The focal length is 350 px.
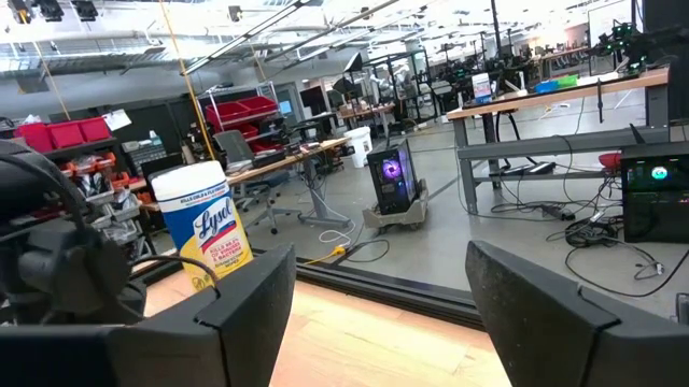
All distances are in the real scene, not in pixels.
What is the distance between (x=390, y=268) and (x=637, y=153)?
143.7 cm

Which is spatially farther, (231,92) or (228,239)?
(231,92)

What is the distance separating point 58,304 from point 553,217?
2.535m

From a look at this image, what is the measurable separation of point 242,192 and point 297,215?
1.954 ft

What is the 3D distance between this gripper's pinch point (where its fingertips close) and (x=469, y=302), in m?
0.307

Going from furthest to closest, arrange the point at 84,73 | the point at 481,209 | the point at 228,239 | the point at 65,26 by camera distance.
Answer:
the point at 84,73 > the point at 65,26 > the point at 481,209 > the point at 228,239

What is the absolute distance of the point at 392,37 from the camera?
15.939ft

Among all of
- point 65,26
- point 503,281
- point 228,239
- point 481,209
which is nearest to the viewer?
point 503,281

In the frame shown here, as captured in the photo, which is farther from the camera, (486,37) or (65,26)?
(486,37)

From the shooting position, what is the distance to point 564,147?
201.7 centimetres

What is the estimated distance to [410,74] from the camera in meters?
4.793

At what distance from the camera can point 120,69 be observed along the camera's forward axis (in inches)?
172.52

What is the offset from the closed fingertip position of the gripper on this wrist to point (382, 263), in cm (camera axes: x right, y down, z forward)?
(21.9, 41.5, 213.0)

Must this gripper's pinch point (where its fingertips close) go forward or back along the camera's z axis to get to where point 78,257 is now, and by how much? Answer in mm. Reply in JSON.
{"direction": "forward", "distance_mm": 184}

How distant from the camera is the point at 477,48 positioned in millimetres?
4677

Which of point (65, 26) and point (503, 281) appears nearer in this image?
point (503, 281)

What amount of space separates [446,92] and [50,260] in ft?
15.521

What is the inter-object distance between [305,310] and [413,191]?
2.336 metres

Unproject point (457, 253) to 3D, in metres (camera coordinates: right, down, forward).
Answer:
(0.673, 0.350, 2.139)

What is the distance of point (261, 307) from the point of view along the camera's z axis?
0.076 metres

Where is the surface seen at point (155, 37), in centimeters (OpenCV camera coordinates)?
(-218.0, -181.4, 397.2)

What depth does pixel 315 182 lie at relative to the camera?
121.54 inches

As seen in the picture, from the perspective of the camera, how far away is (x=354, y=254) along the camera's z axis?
2476 millimetres

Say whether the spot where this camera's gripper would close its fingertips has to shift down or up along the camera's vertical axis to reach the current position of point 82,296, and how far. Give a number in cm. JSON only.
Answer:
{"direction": "down", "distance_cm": 6.9}

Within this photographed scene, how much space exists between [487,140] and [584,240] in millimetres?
901

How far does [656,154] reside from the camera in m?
1.714

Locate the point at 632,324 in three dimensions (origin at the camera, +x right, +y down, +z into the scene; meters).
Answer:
(0.048, 0.021, 0.058)
